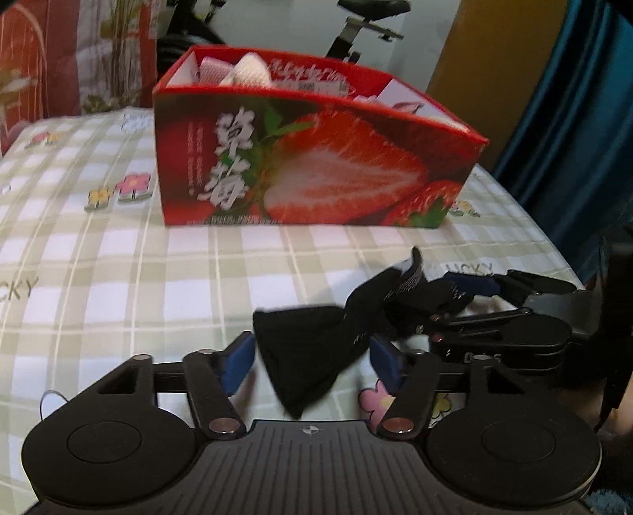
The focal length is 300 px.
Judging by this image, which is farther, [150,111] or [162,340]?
[150,111]

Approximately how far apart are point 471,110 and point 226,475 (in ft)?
3.012

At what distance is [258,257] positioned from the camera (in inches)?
9.76

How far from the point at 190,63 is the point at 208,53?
0.054 m

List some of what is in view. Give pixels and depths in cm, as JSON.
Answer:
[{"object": "red strawberry box", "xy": [309, 159], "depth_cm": 22.8}, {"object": "checked tablecloth", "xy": [119, 277], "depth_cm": 20.0}]

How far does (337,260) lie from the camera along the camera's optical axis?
0.876 ft

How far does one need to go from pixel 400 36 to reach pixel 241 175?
38.48 inches

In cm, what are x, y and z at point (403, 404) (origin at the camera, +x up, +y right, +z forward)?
(-3.6, 2.4, 7.0)

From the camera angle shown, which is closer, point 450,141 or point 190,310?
point 190,310

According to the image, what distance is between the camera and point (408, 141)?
232mm

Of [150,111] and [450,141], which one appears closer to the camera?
[450,141]

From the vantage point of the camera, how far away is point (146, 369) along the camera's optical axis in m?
0.081

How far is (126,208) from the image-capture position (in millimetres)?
248

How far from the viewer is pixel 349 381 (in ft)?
0.632

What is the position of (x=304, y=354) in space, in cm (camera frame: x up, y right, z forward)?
(-5.4, -0.5, 18.1)

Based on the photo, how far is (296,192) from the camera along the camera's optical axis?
0.252 metres

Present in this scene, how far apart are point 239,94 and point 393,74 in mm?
1169

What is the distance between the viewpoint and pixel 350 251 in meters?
0.278
